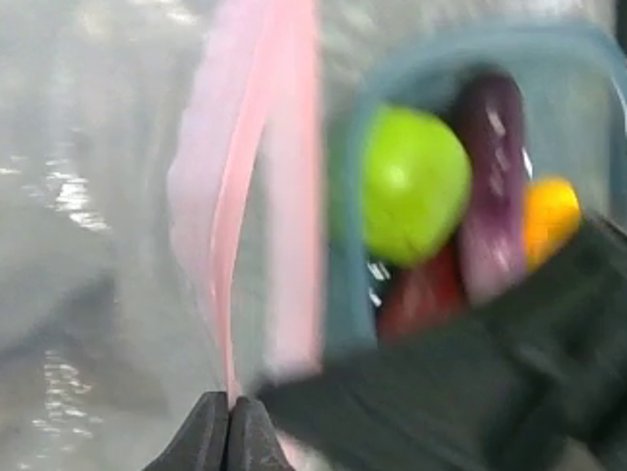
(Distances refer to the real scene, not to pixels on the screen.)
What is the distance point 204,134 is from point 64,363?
0.130m

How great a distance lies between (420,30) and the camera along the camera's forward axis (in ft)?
1.580

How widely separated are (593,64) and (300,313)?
0.226 m

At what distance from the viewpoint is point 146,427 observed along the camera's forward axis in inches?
14.30

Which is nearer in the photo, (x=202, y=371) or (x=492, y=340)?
(x=492, y=340)

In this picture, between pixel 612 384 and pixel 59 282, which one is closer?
pixel 612 384

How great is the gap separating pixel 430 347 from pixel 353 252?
4.84 inches

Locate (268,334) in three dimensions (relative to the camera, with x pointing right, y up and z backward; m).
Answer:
(-0.024, -0.052, -0.398)

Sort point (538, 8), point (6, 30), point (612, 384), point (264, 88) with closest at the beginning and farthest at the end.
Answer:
point (612, 384) → point (6, 30) → point (264, 88) → point (538, 8)

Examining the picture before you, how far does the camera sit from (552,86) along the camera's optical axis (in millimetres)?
561

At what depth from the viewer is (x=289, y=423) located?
0.776 feet

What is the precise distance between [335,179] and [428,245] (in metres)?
0.062

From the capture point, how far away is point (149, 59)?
36.9cm

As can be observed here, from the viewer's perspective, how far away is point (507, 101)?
1.379 feet

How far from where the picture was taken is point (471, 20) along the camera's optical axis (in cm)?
50.8

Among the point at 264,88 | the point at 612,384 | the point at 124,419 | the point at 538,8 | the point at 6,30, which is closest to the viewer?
the point at 612,384

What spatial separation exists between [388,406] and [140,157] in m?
0.191

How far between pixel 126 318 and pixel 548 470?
0.215 m

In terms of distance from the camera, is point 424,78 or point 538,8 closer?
point 424,78

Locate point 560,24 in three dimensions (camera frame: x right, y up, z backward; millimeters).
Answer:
(132, 112, -431)

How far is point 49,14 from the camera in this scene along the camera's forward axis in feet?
1.120

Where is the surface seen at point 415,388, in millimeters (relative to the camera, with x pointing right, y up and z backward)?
(31, -47, -232)

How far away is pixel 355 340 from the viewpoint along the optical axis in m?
0.356
